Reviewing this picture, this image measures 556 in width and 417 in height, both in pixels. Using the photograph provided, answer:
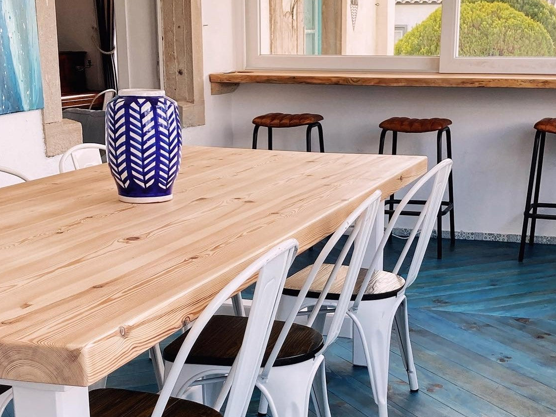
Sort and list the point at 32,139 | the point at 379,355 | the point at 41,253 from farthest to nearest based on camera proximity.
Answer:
1. the point at 32,139
2. the point at 379,355
3. the point at 41,253

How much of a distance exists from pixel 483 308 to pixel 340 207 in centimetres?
186

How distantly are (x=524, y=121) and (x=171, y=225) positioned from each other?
3483mm

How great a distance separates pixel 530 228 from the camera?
481cm

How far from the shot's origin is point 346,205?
206 cm

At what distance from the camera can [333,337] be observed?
1928 millimetres

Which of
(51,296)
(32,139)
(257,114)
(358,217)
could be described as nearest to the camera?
(51,296)

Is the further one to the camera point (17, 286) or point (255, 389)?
point (255, 389)

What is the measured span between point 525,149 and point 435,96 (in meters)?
0.63

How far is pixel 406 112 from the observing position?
16.6 feet

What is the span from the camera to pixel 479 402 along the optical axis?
2.66 meters

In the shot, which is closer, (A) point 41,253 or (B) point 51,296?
(B) point 51,296

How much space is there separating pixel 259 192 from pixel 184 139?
2696 mm

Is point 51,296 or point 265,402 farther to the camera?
point 265,402

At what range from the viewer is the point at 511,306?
367 centimetres

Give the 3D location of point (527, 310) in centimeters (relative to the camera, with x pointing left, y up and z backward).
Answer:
(-112, -46, -361)

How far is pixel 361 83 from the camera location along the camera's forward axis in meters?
4.82

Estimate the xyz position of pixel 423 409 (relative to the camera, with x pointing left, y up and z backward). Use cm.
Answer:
(-48, -66, -263)

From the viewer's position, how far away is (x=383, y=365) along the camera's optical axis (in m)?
2.48

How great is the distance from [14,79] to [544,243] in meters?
3.21

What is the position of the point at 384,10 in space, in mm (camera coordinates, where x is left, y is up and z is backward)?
(-680, 1263, -5172)

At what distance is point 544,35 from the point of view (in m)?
4.83

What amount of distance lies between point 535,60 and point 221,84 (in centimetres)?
195
